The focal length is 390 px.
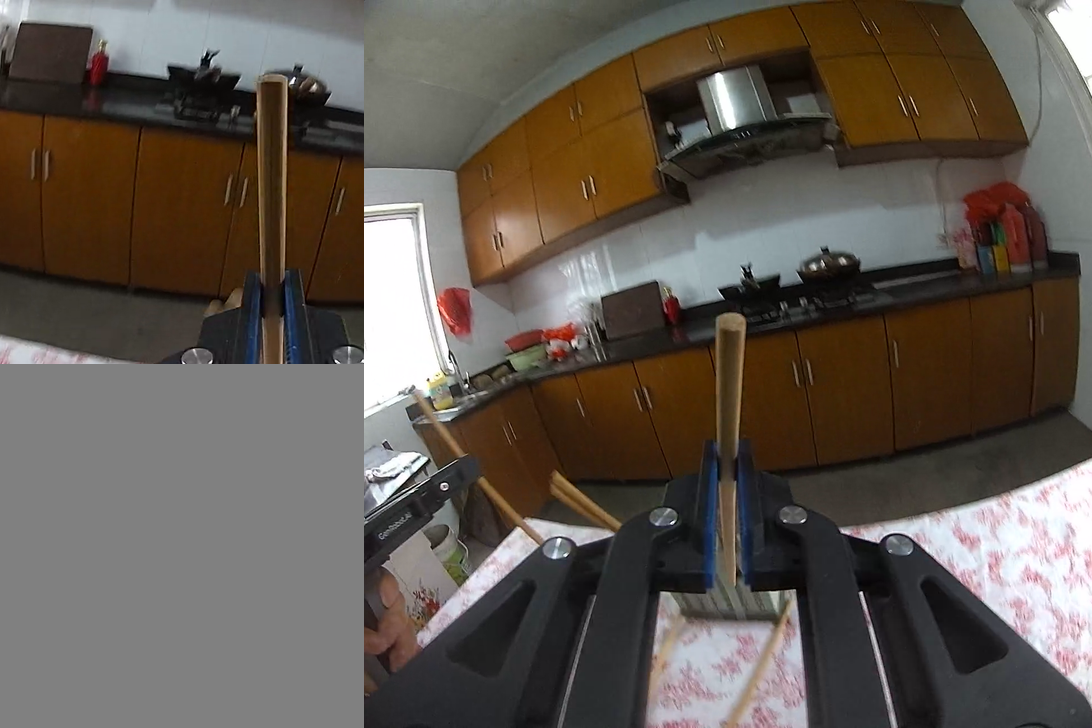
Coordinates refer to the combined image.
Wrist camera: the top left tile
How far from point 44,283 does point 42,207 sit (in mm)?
360

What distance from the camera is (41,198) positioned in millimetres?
1482

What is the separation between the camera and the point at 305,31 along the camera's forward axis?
175.9 cm

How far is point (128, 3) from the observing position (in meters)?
1.772

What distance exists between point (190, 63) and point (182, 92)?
29.7 centimetres

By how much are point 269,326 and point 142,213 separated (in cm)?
138.1

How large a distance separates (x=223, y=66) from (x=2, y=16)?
1210 millimetres

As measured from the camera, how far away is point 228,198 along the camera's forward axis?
1444 millimetres

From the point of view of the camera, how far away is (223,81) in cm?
149.5

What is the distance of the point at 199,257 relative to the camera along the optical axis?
5.020 feet

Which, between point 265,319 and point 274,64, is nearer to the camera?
point 265,319

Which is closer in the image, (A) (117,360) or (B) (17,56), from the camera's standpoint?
(A) (117,360)

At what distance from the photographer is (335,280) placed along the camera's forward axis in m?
1.540

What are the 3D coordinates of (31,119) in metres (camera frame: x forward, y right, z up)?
(1.387, -0.573, 0.227)

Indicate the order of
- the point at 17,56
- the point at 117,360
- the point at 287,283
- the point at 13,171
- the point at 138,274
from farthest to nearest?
the point at 17,56 > the point at 138,274 > the point at 13,171 > the point at 117,360 > the point at 287,283

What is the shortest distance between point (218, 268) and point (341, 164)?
0.633 metres

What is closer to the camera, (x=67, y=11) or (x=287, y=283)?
(x=287, y=283)

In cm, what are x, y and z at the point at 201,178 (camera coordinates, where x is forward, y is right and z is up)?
(142.6, 7.0, 1.5)

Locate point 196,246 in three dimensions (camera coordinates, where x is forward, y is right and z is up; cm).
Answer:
(151.5, 5.2, -24.9)

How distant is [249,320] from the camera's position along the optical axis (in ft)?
0.306

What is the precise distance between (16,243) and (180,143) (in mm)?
824

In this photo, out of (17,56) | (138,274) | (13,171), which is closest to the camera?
(13,171)

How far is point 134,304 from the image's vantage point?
157.3 cm
